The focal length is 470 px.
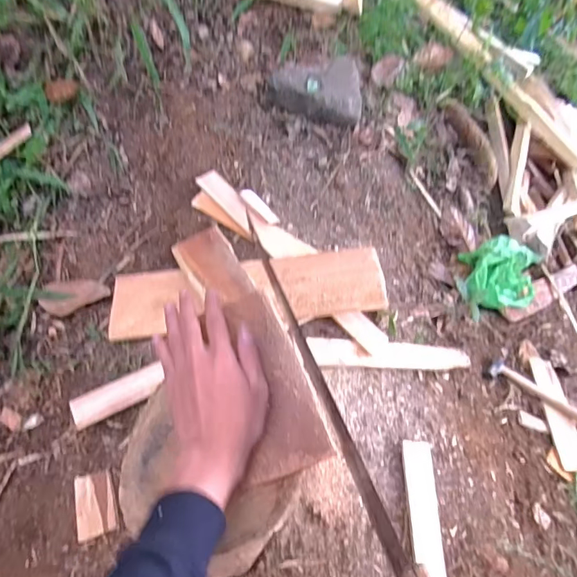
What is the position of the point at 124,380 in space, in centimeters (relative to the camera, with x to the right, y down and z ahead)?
(-22.2, 12.5, 63.7)

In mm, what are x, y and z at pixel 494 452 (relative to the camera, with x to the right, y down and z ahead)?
(324, 257, 736)

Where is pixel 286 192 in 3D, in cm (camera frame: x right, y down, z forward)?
(-0.3, -16.5, 80.7)

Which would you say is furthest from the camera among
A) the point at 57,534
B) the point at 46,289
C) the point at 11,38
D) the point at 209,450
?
the point at 11,38

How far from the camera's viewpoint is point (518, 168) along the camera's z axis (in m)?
1.122

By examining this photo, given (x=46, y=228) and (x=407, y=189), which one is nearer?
(x=46, y=228)

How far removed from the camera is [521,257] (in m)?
0.937

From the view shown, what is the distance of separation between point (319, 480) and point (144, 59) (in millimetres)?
740

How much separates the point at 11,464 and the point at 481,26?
1.210m

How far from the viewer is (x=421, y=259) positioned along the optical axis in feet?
2.989

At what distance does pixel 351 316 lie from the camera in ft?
2.300

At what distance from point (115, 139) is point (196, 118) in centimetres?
14.2

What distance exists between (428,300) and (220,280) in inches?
15.34

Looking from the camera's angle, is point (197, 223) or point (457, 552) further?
point (197, 223)

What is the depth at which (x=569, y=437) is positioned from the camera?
2.601 feet

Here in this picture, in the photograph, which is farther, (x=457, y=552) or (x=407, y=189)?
(x=407, y=189)

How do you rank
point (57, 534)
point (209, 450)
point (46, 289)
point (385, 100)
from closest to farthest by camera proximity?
point (209, 450)
point (57, 534)
point (46, 289)
point (385, 100)

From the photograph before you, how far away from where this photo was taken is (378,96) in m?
0.947

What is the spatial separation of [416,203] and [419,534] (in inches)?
24.63

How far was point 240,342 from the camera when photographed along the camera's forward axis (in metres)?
0.463

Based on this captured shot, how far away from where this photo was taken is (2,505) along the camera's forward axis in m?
0.610

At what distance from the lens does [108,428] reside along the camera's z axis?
627 mm

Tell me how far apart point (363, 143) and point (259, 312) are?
51.9 cm
